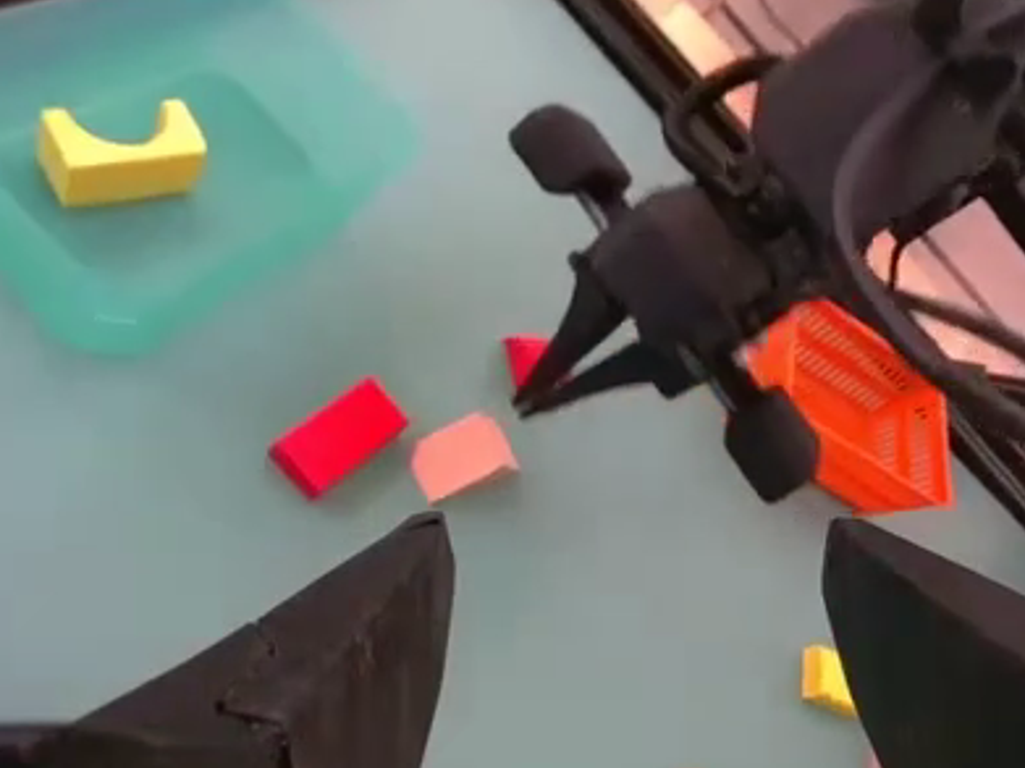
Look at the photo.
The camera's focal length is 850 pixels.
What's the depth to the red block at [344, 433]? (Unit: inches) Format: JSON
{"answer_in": 15.3}
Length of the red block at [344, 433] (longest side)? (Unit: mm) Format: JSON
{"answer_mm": 62}
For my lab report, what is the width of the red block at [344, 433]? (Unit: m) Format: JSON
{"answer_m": 0.030}
